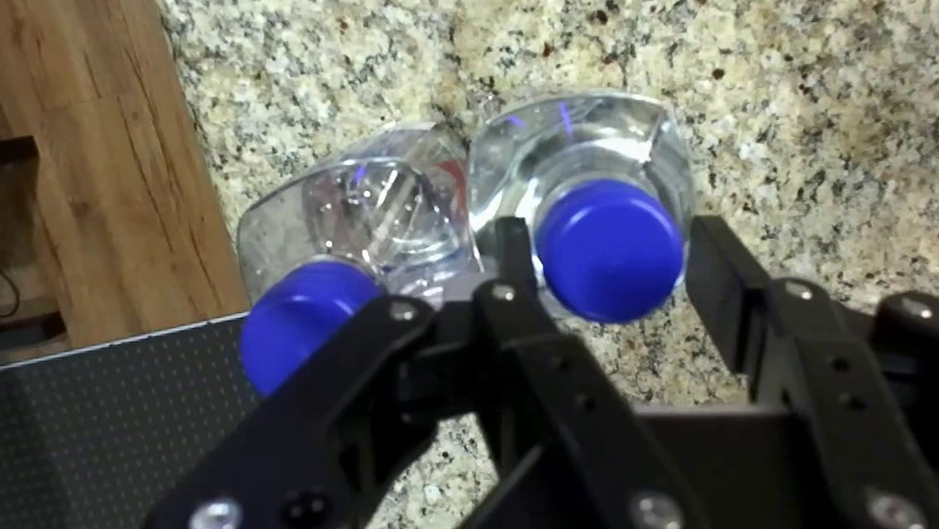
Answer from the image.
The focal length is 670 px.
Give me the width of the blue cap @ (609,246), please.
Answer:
0.029 metres
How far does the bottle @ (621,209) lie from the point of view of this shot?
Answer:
0.139 metres
